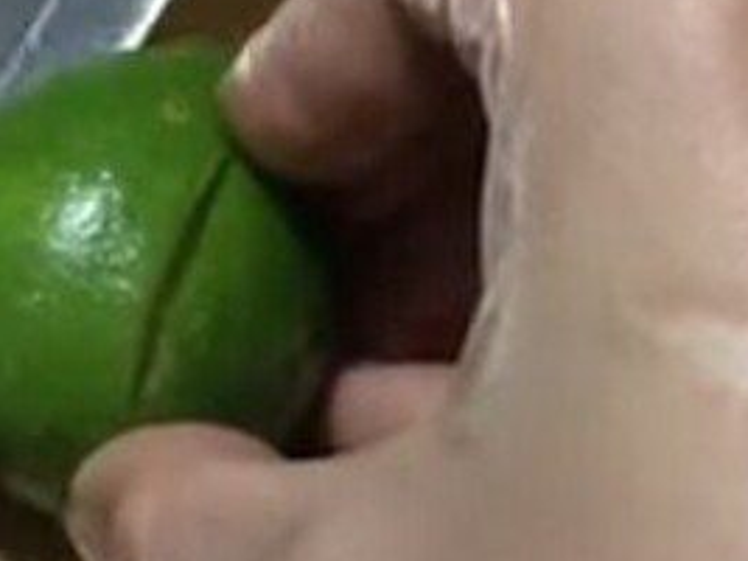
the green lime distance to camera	599 millimetres
